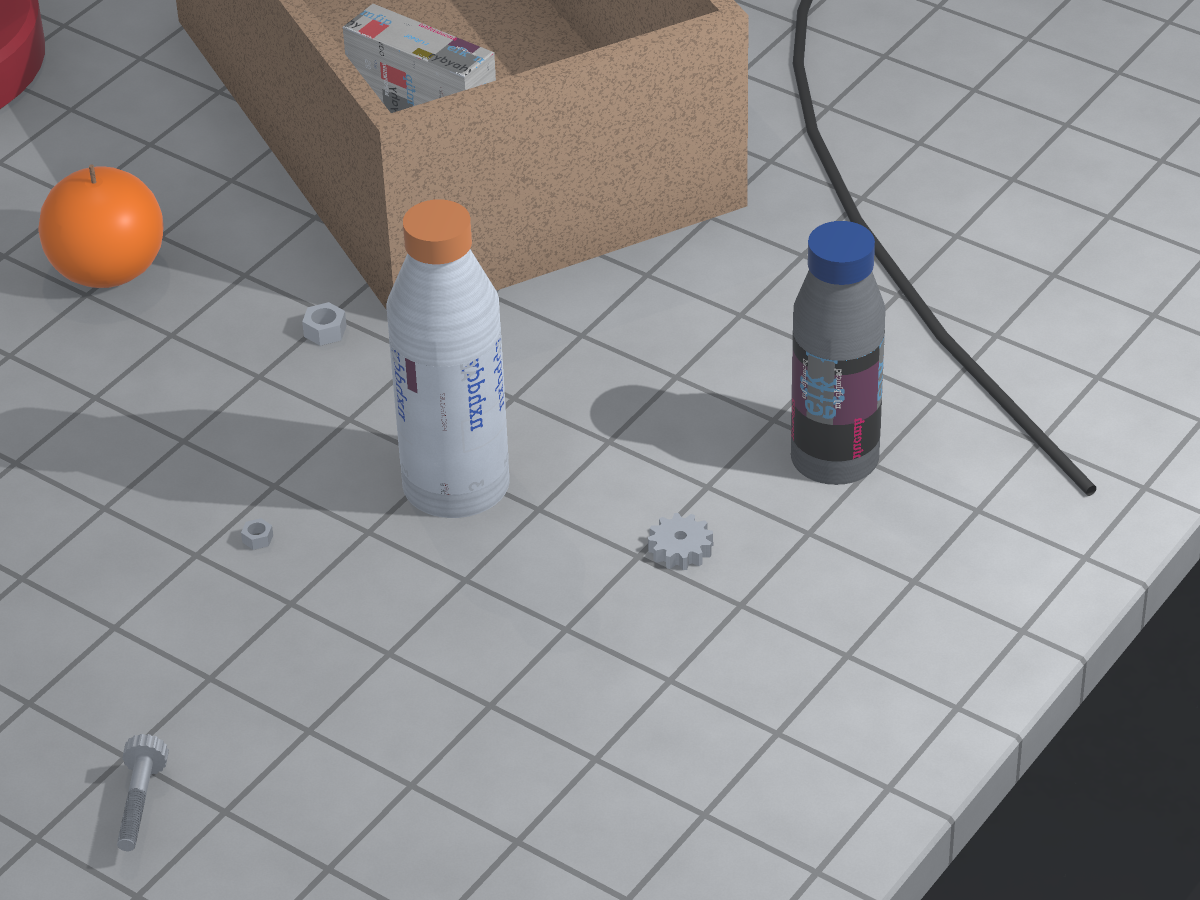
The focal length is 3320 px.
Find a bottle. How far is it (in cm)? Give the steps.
Position in the image: (837, 358)
Edge pixels: (792, 351), (883, 354)
Apparent span = √((883 − 792)² + (354 − 351)²) = 91 px
Physical span ≈ 4.2 cm
Distance = focal length × physical span / apparent span = 3320 × 4.2 / 91 = 153.2 cm
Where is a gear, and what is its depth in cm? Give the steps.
Position in the image: (680, 541)
Edge pixels: (648, 539), (712, 543)
Apparent span = √((712 − 648)² + (543 − 539)²) = 64 px
Physical span ≈ 3.0 cm
Distance = focal length × physical span / apparent span = 3320 × 3.0 / 64 = 155.6 cm
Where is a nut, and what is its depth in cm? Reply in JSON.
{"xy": [324, 323], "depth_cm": 166.3}
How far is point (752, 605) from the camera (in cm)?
150.8
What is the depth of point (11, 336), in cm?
166.3
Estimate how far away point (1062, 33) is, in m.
1.833
